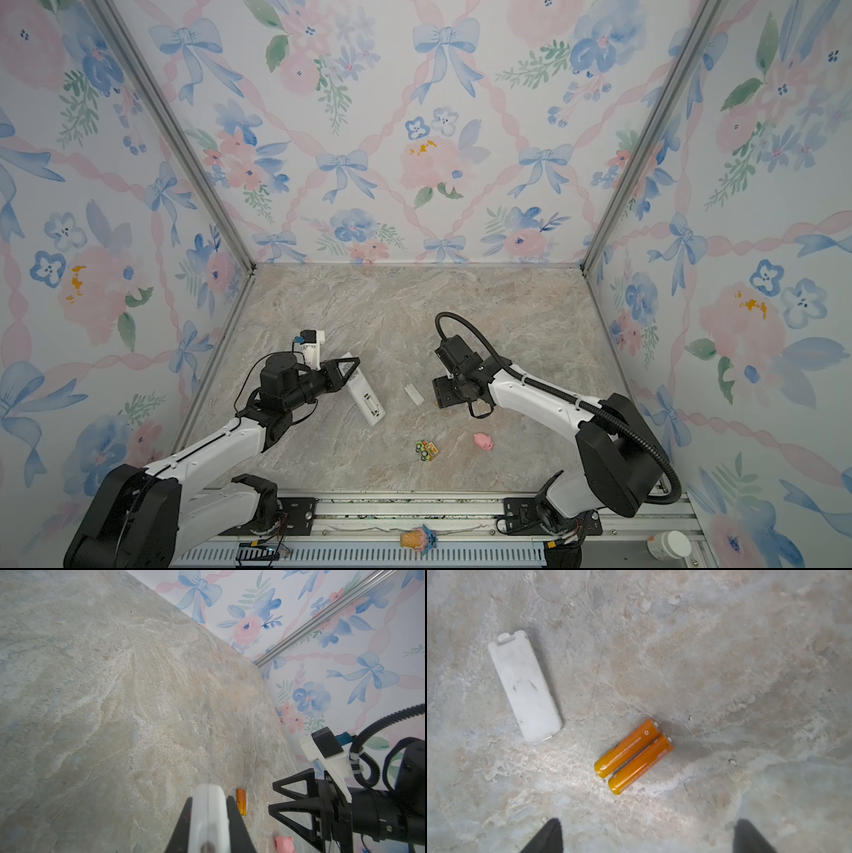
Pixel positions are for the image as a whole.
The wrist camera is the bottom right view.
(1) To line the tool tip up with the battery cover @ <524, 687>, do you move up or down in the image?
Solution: Up
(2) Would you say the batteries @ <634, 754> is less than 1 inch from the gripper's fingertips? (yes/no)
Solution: No
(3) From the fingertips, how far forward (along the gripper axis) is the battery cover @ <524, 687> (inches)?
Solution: 3.0 inches
